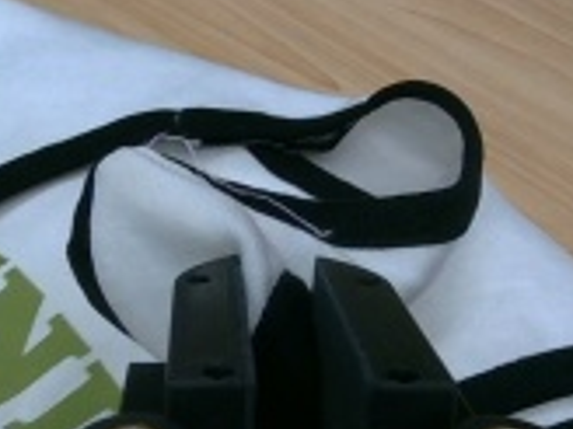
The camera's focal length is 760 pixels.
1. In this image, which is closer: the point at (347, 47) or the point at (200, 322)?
The point at (200, 322)
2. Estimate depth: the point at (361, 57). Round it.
24cm
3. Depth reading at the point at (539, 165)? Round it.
22cm
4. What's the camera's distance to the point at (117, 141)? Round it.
19cm
